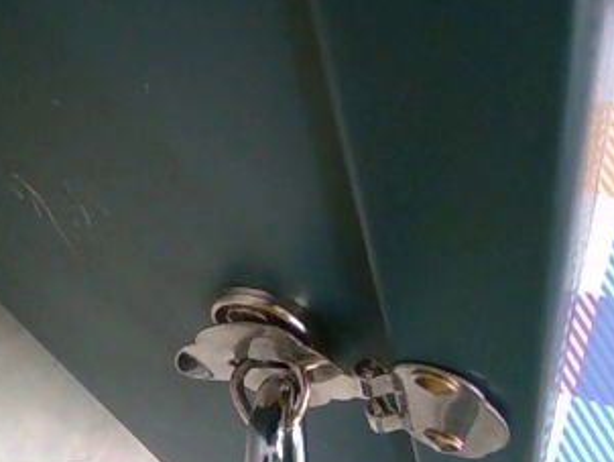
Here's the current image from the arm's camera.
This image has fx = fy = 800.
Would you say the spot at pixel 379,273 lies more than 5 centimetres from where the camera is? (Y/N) Y
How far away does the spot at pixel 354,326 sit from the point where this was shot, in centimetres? 8.6 centimetres
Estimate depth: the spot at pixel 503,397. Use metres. 0.087 metres
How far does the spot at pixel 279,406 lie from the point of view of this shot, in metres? 0.089 metres
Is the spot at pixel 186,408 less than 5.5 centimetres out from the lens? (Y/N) N
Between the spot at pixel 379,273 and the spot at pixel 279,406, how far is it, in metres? 0.024 metres
